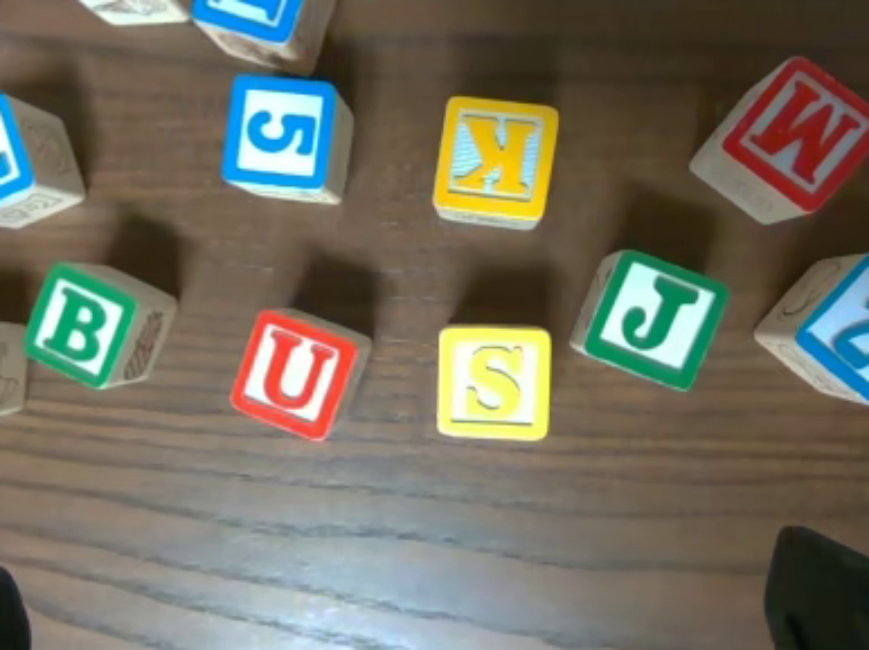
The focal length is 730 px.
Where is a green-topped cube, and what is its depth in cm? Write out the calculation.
Location: (654, 309)
Edge pixels: (589, 295), (709, 341)
Apparent size = sqrt((709 - 589)^2 + (341 - 295)^2) = 129 px
Physical size ≈ 3.3 cm
Depth = focal length * physical size / apparent size = 730 * 3.3 / 129 = 18.7 cm
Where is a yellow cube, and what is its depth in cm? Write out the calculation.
Location: (494, 394)
Edge pixels: (492, 437), (496, 327)
Apparent size = sqrt((496 - 492)^2 + (437 - 327)^2) = 110 px
Physical size ≈ 3.0 cm
Depth = focal length * physical size / apparent size = 730 * 3.0 / 110 = 19.9 cm
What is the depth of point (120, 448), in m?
0.249
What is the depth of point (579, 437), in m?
0.226
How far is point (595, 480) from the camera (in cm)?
22.6
